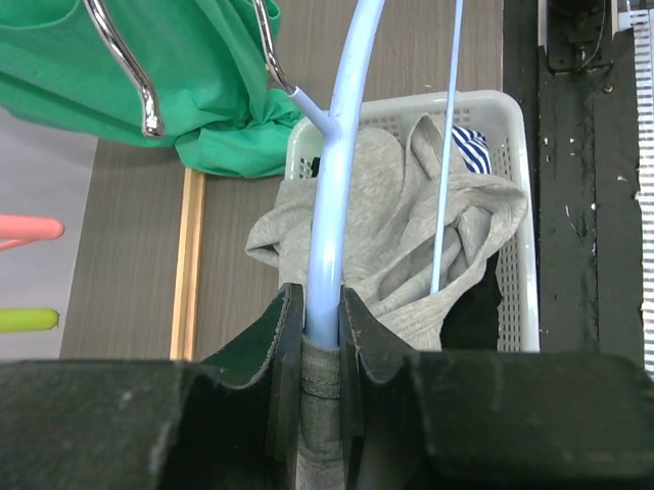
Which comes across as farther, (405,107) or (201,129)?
(201,129)

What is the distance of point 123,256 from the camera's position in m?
0.68

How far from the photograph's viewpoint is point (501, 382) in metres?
0.03

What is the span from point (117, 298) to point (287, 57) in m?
0.49

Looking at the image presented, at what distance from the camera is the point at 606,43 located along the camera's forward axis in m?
0.49

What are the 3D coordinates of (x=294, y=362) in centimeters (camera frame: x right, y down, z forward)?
(-0.8, 2.8, 9.7)

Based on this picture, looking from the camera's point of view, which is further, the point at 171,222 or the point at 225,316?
the point at 171,222

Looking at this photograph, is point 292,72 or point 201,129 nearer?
point 201,129

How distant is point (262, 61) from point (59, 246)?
0.48 metres

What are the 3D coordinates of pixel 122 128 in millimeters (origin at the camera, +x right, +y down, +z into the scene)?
(-286, -166, 553)

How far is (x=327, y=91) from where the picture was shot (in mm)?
610

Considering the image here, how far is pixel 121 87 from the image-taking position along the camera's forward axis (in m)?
0.49

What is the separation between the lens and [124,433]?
3.0 cm

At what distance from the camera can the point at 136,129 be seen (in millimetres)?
559

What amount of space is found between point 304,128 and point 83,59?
0.838ft

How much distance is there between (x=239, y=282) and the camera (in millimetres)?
599

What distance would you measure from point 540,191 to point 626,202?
91mm
